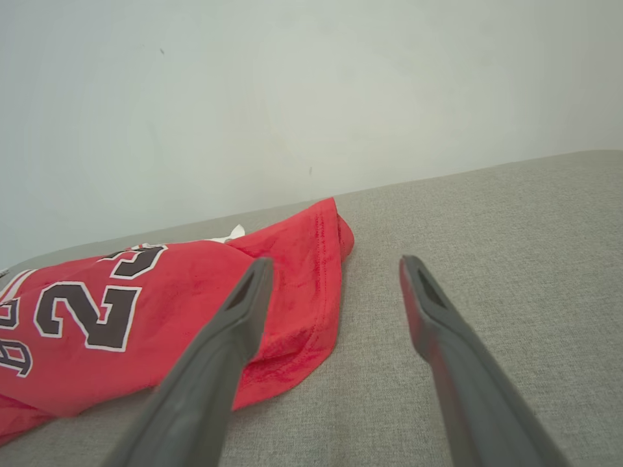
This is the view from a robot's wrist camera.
I'd like to know the distance between the spot at pixel [26, 21] and the spot at pixel [469, 396]. I need it in cm.

84.2

Please identify which of the spot at pixel [524, 45] and the spot at pixel [26, 21] is nearest the camera.

spot at pixel [524, 45]

i need the depth for the spot at pixel [420, 424]
I need it in cm.

15.2

